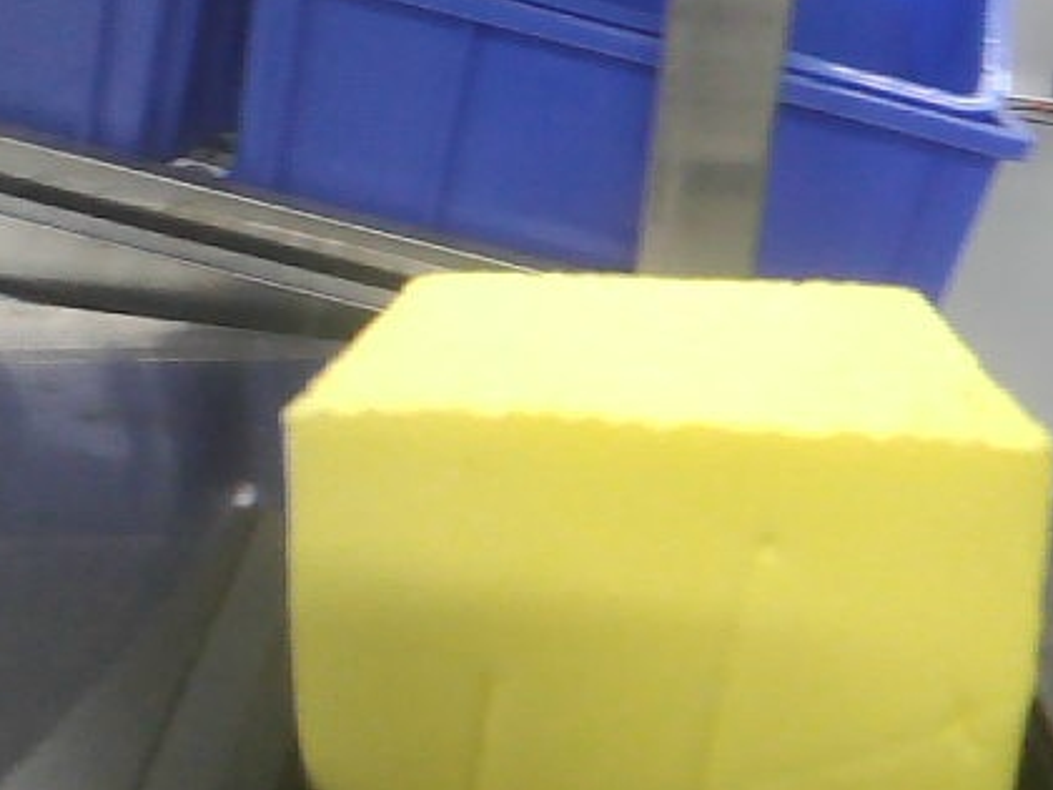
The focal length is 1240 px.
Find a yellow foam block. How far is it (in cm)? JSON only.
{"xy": [660, 593], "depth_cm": 7.9}
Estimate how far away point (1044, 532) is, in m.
0.08
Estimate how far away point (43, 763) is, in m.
0.08
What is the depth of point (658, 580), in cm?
7.8
